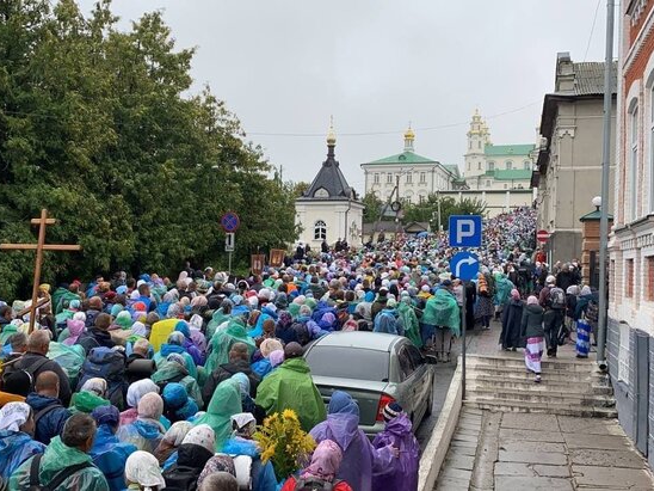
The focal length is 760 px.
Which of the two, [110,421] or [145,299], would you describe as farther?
[145,299]

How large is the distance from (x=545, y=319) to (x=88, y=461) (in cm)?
1225

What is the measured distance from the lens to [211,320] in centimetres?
1255

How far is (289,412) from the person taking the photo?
558 centimetres

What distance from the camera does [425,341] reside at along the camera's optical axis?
16.9 metres

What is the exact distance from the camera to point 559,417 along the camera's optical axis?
13.1m

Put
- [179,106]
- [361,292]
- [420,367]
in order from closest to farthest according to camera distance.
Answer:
[420,367] < [361,292] < [179,106]

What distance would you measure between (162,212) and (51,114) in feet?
20.9

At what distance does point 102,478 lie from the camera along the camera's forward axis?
481 centimetres

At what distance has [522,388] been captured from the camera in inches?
550

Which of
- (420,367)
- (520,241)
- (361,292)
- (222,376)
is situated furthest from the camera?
(520,241)

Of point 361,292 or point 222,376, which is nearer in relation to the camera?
point 222,376

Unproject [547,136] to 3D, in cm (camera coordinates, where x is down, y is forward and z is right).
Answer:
(-535, 3777, 1083)

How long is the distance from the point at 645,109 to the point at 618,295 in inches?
141

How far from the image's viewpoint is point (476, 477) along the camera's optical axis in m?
9.65

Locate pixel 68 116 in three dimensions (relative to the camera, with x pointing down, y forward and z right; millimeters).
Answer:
(-3205, 18697, -6425)

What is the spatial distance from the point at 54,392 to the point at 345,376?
4104mm

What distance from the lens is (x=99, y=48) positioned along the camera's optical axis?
24.6 metres

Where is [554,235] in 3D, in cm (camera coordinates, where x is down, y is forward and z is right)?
(-38, 3047, 902)

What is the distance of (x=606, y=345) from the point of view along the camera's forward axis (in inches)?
583

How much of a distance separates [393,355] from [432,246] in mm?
37615

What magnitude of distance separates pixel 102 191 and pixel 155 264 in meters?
3.23

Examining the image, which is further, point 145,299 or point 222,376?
point 145,299
